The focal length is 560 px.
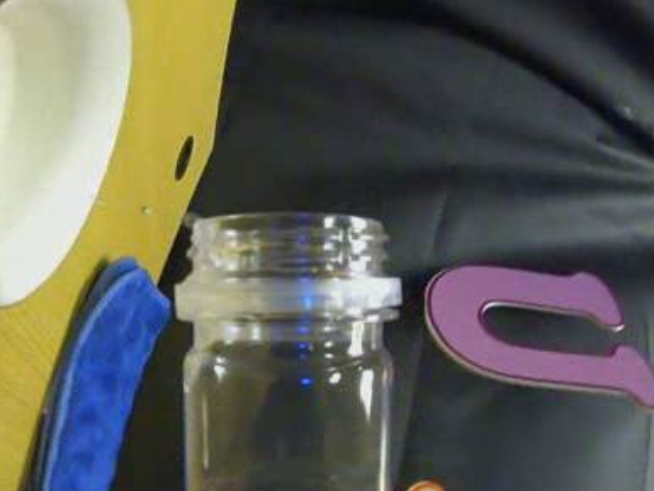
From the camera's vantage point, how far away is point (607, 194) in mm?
957

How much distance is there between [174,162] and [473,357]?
435 millimetres

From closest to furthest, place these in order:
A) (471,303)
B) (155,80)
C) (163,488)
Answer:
1. (155,80)
2. (163,488)
3. (471,303)

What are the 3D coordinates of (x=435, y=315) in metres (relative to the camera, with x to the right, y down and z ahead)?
(0.138, 0.097, 0.674)

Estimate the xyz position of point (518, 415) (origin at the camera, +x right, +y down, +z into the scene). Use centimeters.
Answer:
(24.7, 23.2, 62.4)

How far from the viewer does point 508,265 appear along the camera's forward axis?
2.652ft

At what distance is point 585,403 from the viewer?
25.92 inches

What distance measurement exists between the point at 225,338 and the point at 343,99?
860mm

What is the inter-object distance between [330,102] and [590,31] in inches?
19.96

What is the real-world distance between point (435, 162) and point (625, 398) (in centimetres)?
50.1

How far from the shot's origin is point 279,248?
9.3cm

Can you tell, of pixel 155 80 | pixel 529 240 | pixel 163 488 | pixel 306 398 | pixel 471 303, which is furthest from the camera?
pixel 529 240

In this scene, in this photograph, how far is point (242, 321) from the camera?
0.298 ft

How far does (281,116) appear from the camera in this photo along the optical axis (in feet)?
2.84

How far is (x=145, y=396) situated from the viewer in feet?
1.89

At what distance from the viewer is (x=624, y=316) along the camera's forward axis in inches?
31.40

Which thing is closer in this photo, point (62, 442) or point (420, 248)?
point (62, 442)

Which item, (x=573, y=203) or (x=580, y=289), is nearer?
(x=580, y=289)

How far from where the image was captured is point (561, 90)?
0.97 metres

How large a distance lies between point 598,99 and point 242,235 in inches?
43.22

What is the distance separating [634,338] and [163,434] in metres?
0.73

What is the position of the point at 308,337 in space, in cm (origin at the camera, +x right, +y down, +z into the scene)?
(-0.3, 1.8, 9.1)

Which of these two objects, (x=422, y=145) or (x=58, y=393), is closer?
(x=58, y=393)
